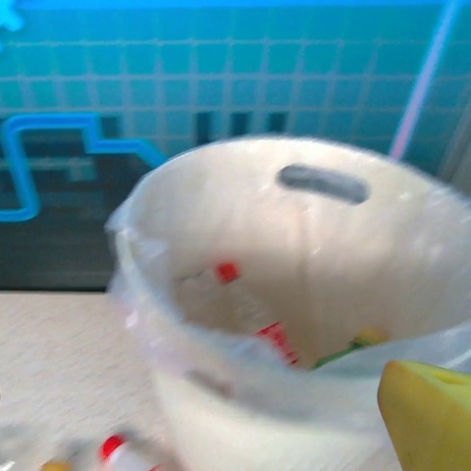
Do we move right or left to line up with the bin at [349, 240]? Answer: right
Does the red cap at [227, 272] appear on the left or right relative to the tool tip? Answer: right
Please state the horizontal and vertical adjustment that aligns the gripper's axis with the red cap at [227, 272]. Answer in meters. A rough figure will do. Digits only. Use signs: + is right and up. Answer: (0.05, -0.15)
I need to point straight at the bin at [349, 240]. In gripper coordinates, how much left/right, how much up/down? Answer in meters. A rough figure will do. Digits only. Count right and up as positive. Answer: (0.17, -0.10)
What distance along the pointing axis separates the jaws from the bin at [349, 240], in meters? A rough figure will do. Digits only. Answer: 0.28
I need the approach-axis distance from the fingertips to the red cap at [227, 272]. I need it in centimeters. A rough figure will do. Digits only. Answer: 31
